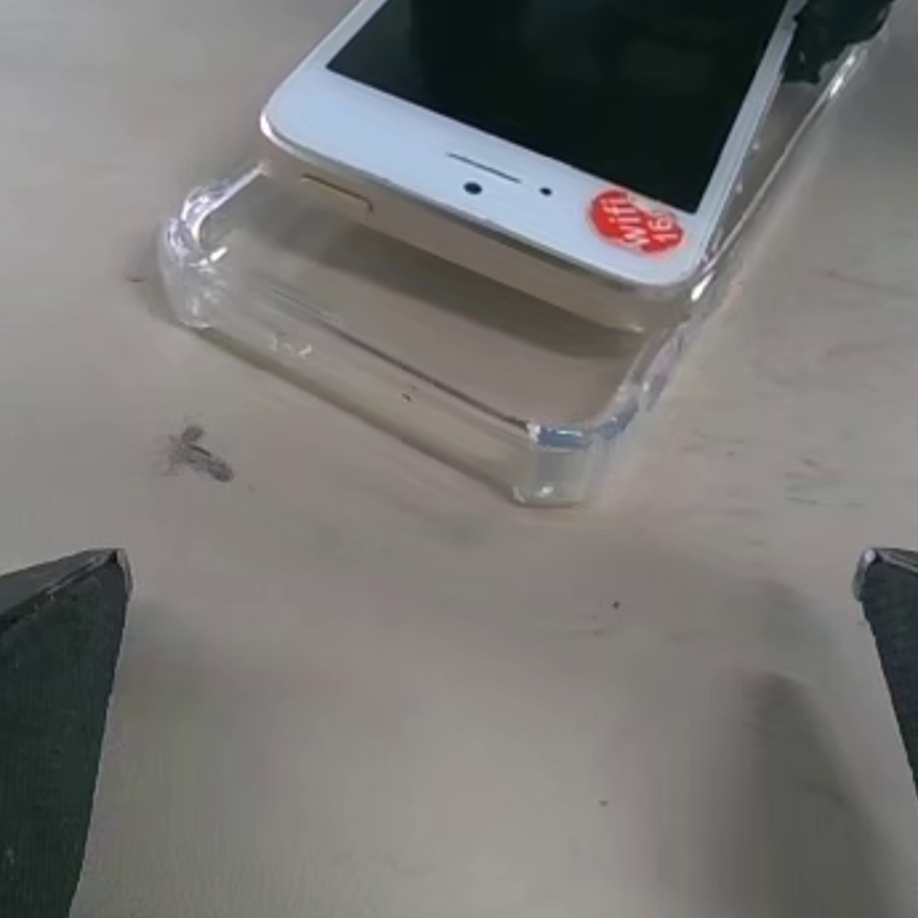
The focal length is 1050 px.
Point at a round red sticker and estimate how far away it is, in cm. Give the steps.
Location: (653, 232)
Edges: (595, 205), (679, 244)
Span in pixels = sqrt((679 - 595)**2 + (244 - 205)**2) = 93 px
Actual span ~ 1.1 cm
Distance from the camera = focal length * actual span / span in pixels = 1050 * 1.1 / 93 = 12.4 cm
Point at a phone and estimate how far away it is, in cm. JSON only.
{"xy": [536, 107], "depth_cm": 13.1}
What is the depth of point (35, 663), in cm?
7.9
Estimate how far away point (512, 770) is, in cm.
9.6
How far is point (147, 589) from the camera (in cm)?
10.1
